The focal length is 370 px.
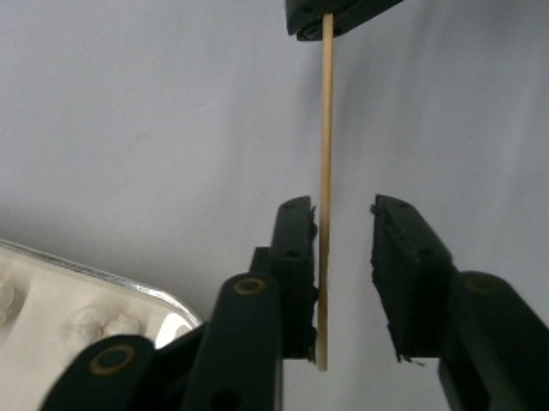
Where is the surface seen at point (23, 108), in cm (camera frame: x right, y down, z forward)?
(-9.6, -3.7, 15.0)

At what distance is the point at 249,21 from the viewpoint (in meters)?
0.149

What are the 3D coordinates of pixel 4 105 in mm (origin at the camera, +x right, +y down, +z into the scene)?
(-103, -38, 150)

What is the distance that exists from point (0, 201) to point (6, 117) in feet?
0.106

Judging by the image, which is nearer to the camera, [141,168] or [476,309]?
[476,309]

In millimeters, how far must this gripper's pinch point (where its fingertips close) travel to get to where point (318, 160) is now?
41

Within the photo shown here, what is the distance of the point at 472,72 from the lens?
0.144 meters

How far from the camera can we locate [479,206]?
141 millimetres

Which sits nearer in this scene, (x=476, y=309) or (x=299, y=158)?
(x=476, y=309)

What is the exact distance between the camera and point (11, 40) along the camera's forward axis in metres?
0.152

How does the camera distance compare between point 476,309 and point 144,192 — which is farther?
point 144,192

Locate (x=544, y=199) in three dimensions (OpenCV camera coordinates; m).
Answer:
(0.108, -0.002, 0.140)

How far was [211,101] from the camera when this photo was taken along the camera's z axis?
0.148 metres

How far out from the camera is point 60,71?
0.150 metres

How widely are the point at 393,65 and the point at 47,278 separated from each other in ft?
0.508

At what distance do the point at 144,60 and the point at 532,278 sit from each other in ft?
0.574

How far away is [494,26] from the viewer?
0.476 feet

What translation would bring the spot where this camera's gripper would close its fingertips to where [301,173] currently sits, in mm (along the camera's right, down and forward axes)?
(-8, -20, 32)

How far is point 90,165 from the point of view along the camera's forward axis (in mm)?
148

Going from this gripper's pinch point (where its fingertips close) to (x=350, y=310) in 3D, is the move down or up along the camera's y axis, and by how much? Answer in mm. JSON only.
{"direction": "down", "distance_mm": 33}

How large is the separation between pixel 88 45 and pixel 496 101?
16.4cm

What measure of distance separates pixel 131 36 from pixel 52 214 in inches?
2.96

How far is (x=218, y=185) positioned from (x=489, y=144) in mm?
109

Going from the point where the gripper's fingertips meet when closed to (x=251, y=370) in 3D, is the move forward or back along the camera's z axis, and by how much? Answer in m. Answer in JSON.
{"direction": "back", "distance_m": 0.063}

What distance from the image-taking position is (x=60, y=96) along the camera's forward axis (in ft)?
0.491
